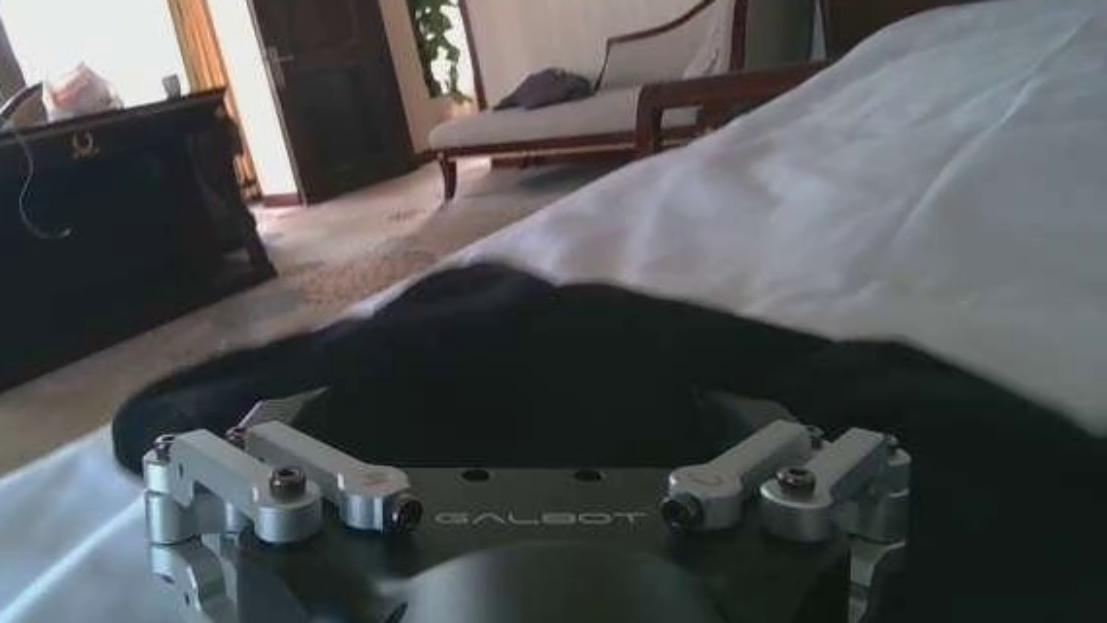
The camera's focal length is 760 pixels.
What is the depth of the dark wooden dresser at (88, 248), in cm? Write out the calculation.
Actual span: about 79.6 cm
Edge pixels: (38, 129), (125, 336)
Span in the image = sqrt((125 - 38)^2 + (336 - 129)^2) = 225 px
Depth = focal length * actual span / span in the image = 760 * 79.6 / 225 = 268.9 cm
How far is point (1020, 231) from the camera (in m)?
0.337
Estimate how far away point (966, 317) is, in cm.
27.5
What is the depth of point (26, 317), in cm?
268.2
